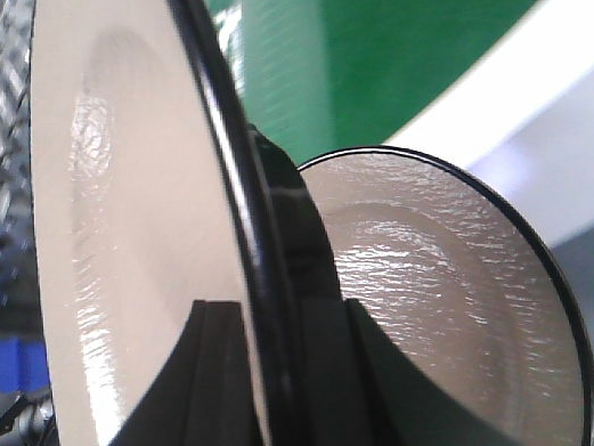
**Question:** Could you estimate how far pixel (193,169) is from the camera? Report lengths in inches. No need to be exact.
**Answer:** Close to 6 inches.

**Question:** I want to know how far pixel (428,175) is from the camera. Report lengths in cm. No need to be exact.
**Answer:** Somewhere near 28 centimeters.

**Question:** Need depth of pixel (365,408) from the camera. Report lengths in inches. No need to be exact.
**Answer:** Around 3 inches.

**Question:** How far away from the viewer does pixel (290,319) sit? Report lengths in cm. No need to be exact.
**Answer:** 9 centimeters from the camera.

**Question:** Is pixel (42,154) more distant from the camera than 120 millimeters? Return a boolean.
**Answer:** true

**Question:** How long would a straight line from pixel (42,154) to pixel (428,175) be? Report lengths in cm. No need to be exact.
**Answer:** About 18 centimeters, straight-line.

